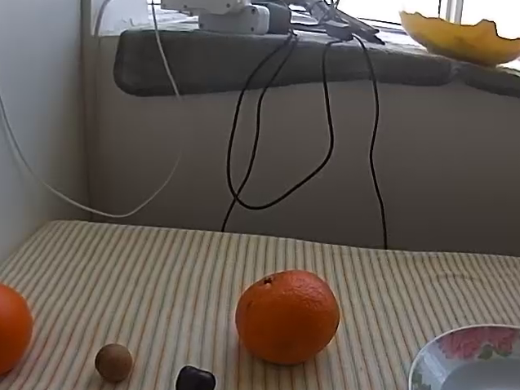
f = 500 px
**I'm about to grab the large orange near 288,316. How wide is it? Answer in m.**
0.070

